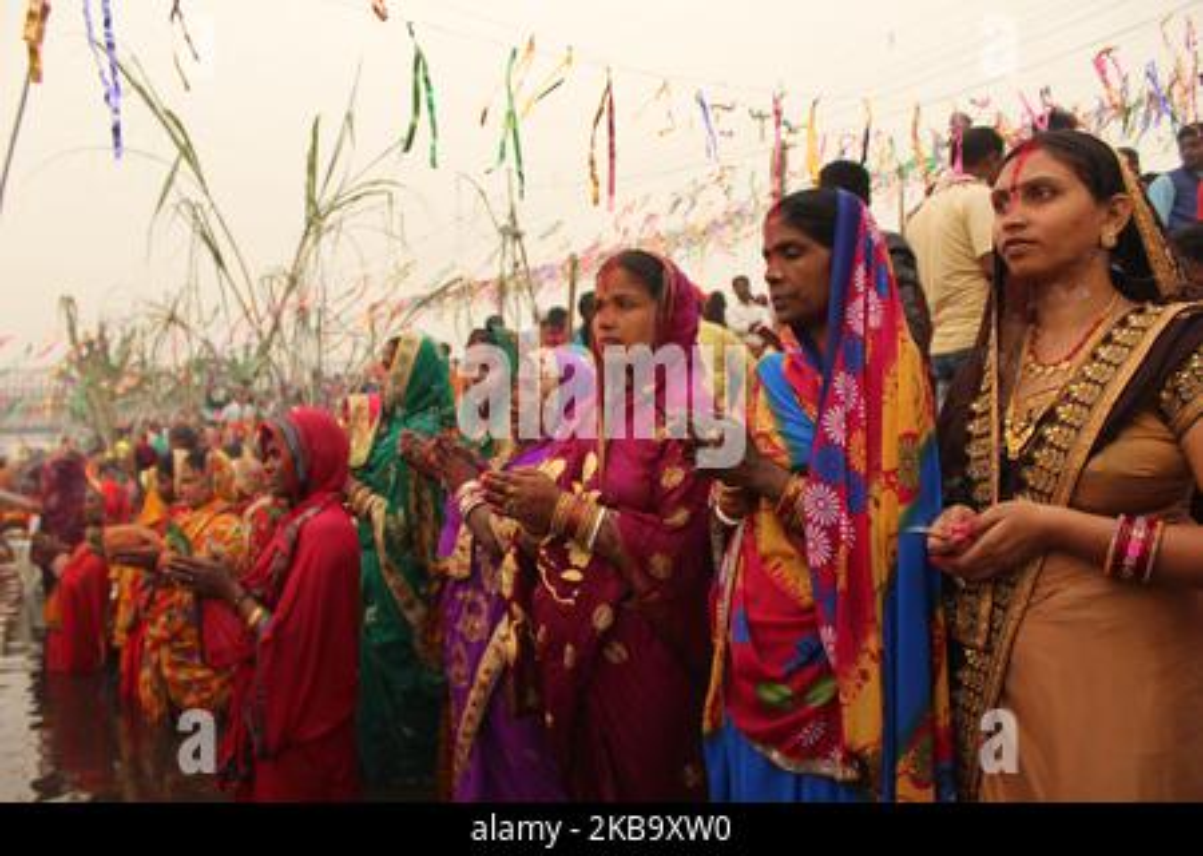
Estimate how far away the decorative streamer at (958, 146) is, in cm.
478.1
